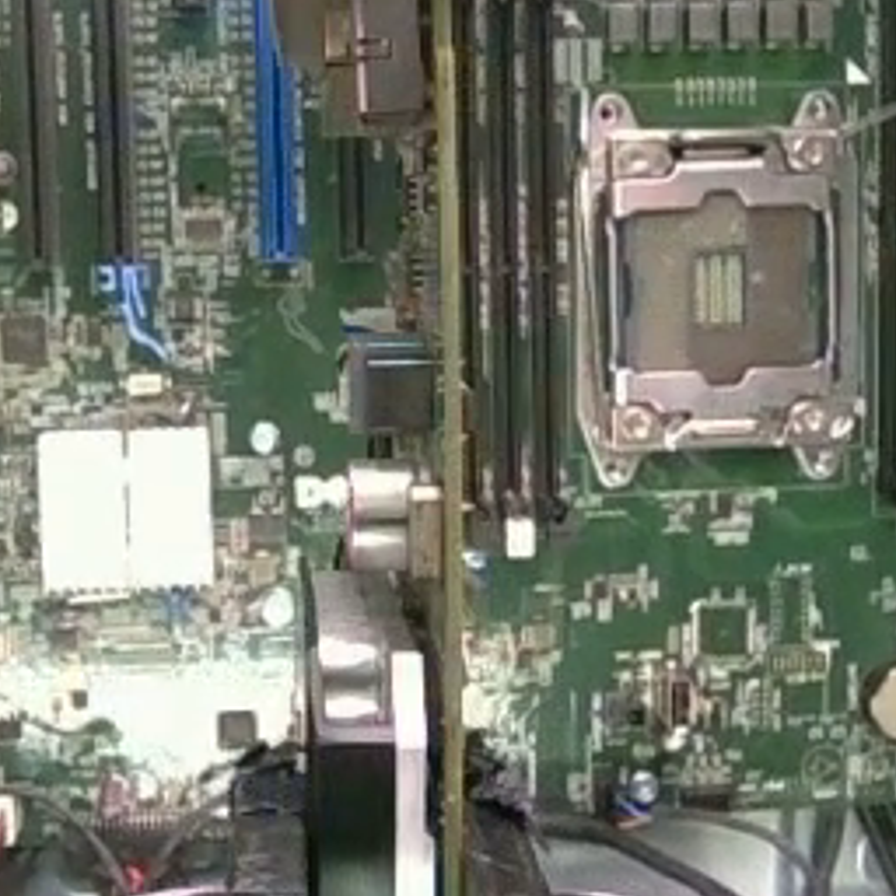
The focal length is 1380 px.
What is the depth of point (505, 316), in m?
0.361
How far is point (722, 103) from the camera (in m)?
0.361
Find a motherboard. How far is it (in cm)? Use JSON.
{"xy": [750, 26], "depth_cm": 35.6}
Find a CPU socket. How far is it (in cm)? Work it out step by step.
Location: (719, 232)
Endpoints: (717, 131), (717, 446)
Apparent size = 446 - 131 = 315 px
Actual size ~ 8.3 cm
Depth = focal length * actual size / apparent size = 1380 * 8.3 / 315 = 36.4 cm
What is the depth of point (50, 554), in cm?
35.5
